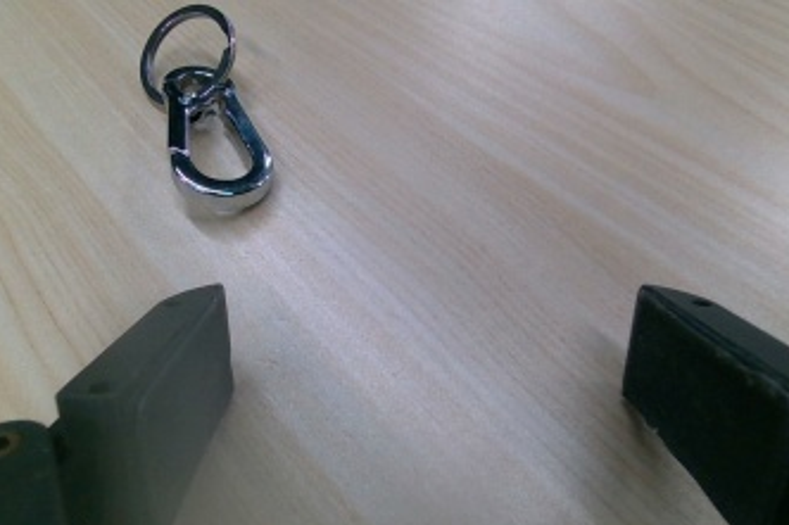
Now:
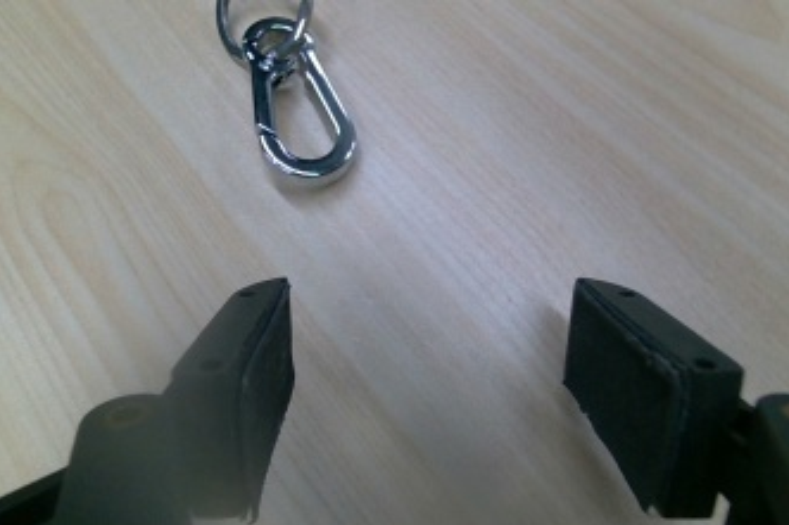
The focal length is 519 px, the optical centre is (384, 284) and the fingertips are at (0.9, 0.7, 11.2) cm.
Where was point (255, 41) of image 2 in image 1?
[175, 82]
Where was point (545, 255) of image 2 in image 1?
[469, 274]
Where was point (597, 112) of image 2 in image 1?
[508, 149]
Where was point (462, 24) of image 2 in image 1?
[378, 80]
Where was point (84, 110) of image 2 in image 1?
out of view
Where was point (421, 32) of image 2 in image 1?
[340, 85]
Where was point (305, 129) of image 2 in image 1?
[222, 162]
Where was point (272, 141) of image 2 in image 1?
[184, 161]
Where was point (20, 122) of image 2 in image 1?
out of view
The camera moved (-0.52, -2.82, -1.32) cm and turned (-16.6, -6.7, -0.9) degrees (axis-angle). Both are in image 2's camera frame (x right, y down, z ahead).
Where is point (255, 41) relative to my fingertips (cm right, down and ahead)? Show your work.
In image 1: (175, 82)
Lens distortion: small
Without the rotation = (175, 82) rotated by (16.6, 6.7, 0.9) degrees = (218, -109)
Disparity in y = -109 - 41 = -150 px
Pixels from centre = -109 - 284 = -393 px
Depth = (focal length * move down - pixels from centre * move ahead) / disparity = (519 * (-2.82) - (-393) * (-1.32)) / (-150) = (-1463.58 - 518.76) / (-150) = -1982.34 / (-150) = 13.2 cm
Right of the camera = (x - centre x) * depth / focal length = (255 - 384) * 13.2 / 519 = -3.3 cm
Down from the camera = (y - centre y) * depth / focal length = (41 - 284) * 13.2 / 519 = -6.2 cm
Offset = (right, down, depth) - fingertips = (-3.3, -6.2, 13.2) - (0.9, 0.7, 11.2) = (-4.2, -6.9, 2.0) cm
Is that point where the fingertips would close? no
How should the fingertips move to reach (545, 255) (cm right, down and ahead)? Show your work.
In image 1: (469, 274)
Lens distortion: small
Without the rotation = (469, 274) rotated by (16.6, 6.7, 0.9) degrees = (541, 118)
Disparity in y = 118 - 255 = -137 px
Pixels from centre = 118 - 284 = -166 px
Depth = (focal length * move down - pixels from centre * move ahead) / disparity = (519 * (-2.82) - (-166) * (-1.32)) / (-137) = (-1463.58 - 219.12) / (-137) = -1682.7 / (-137) = 12.3 cm
Right of the camera = (x - centre x) * depth / focal length = (545 - 384) * 12.3 / 519 = 3.8 cm
Down from the camera = (y - centre y) * depth / focal length = (255 - 284) * 12.3 / 519 = -0.7 cm
Offset = (right, down, depth) - fingertips = (3.8, -0.7, 12.3) - (0.9, 0.7, 11.2) = (2.9, -1.4, 1.1) cm
Is that point where the fingertips would close? maybe
